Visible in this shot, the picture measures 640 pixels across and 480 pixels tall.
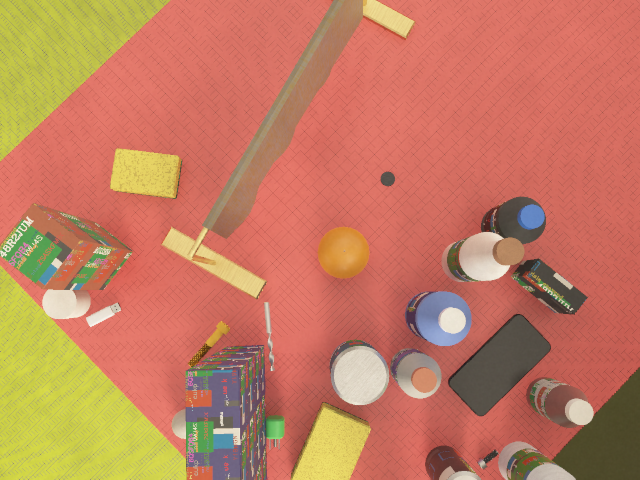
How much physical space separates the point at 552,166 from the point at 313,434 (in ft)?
1.694

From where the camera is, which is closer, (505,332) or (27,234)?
(27,234)

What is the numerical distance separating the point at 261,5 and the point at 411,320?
20.33 inches

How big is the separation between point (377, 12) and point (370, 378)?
531 mm

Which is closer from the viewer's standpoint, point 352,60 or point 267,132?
point 267,132

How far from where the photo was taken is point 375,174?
0.915 m

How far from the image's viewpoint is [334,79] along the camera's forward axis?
3.040ft

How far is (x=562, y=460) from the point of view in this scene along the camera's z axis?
4.164 ft

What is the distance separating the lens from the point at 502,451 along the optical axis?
878mm

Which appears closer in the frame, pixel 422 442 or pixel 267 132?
pixel 267 132

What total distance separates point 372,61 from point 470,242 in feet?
1.097

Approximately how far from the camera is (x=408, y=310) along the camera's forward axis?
0.868 m

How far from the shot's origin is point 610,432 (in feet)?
3.970

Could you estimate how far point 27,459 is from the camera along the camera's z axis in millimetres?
1666

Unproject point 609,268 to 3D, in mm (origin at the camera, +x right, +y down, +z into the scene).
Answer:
(420, 41, 904)

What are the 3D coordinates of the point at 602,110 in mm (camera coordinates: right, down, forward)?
(419, -192, 923)

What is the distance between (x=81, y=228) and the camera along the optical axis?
0.777 metres
